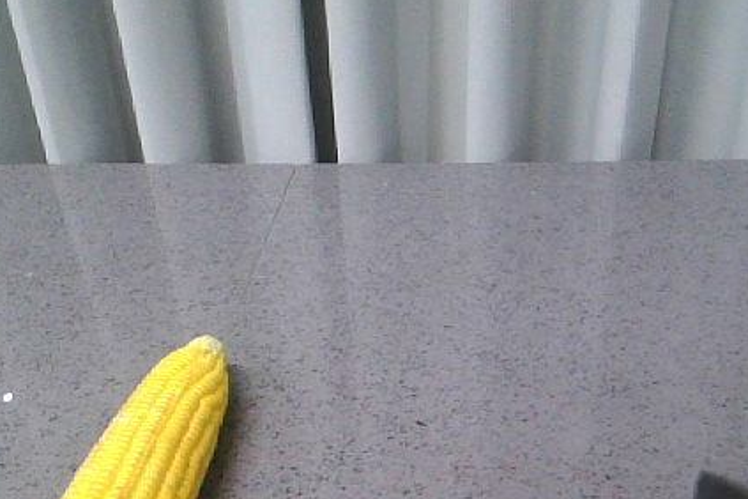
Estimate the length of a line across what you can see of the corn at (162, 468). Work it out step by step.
Real size ≈ 4.6 cm
Endpoints: (98, 442), (198, 483)
Size in the image = √((198 - 98)² + (483 - 442)²) = 108 px
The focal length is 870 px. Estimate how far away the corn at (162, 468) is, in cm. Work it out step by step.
Depth = focal length × real size / size in the image = 870 × 4.6 / 108 = 37.1 cm
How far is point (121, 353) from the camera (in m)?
0.521
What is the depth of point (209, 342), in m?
0.470
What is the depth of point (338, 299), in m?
0.569
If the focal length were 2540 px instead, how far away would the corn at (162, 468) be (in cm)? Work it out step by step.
Depth = focal length × real size / size in the image = 2540 × 4.6 / 108 = 108.2 cm
